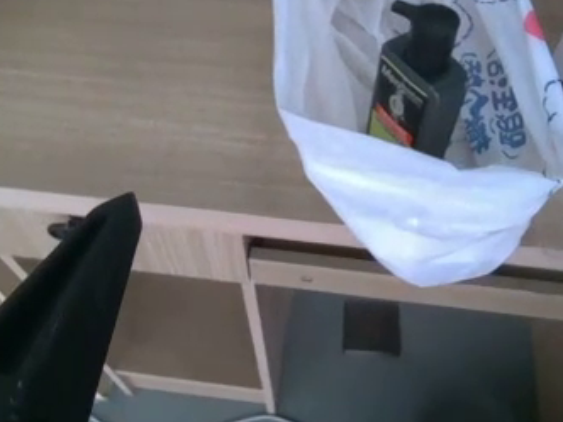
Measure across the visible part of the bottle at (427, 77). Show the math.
Physical span: about 6.3 cm
Opposite edges: (379, 67), (466, 86)
Apparent span = sqrt((466 - 379)^2 + (86 - 67)^2) = 89 px
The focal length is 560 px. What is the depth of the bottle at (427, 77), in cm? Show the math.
Distance from the camera = focal length * physical span / apparent span = 560 * 6.3 / 89 = 39.6 cm
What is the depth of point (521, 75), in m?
0.41
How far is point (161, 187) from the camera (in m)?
0.44
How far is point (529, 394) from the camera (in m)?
1.06
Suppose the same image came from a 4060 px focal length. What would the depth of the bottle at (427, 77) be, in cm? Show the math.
Distance from the camera = focal length * physical span / apparent span = 4060 * 6.3 / 89 = 287.4 cm
